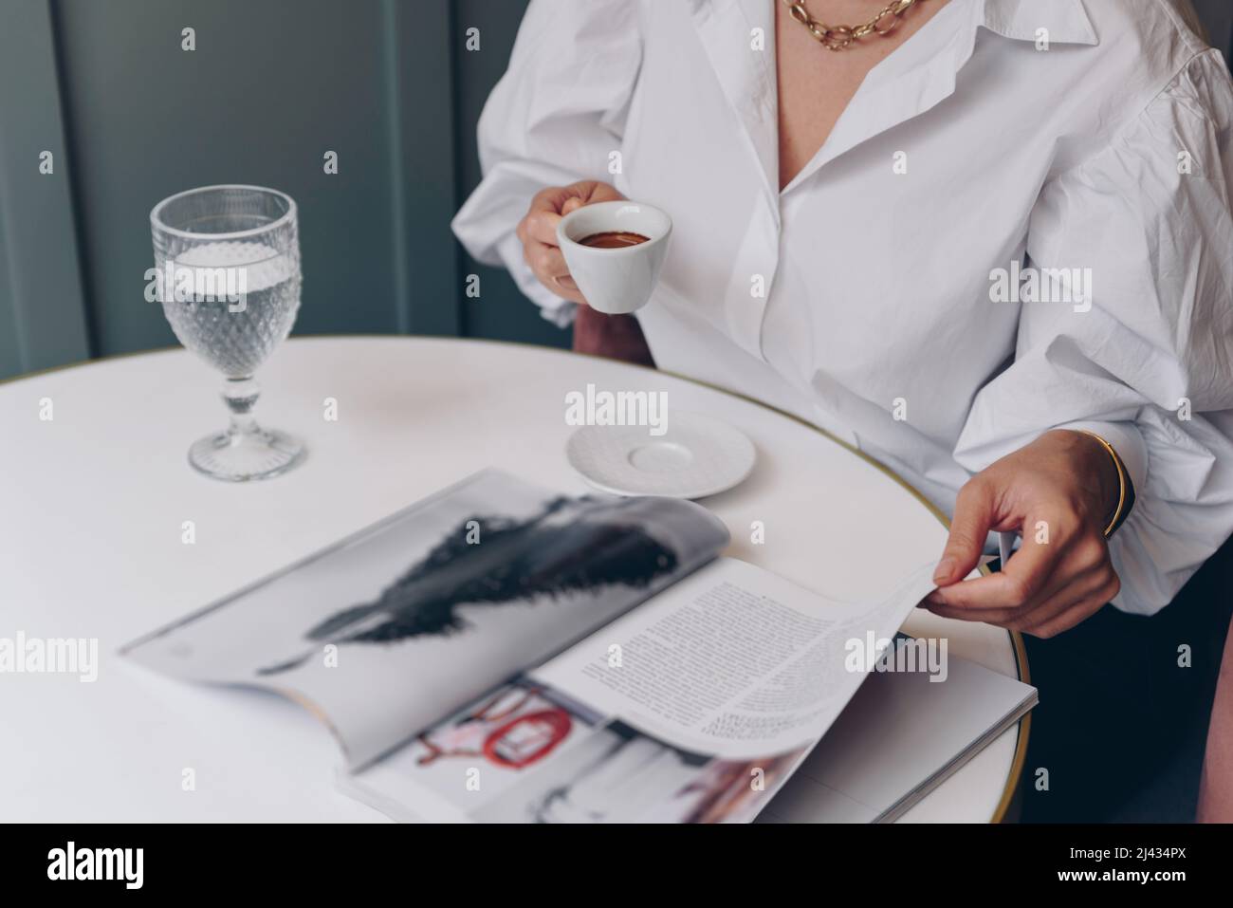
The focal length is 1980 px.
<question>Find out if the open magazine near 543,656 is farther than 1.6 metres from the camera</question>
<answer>Nope</answer>
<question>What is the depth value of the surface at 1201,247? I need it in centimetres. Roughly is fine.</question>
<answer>124</answer>
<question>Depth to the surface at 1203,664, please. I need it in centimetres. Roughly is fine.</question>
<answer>140</answer>
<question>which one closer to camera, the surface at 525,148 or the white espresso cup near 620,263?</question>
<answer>white espresso cup near 620,263</answer>
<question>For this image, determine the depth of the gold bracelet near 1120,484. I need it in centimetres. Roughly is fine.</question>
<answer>122</answer>
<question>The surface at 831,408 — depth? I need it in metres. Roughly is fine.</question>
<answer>1.40</answer>
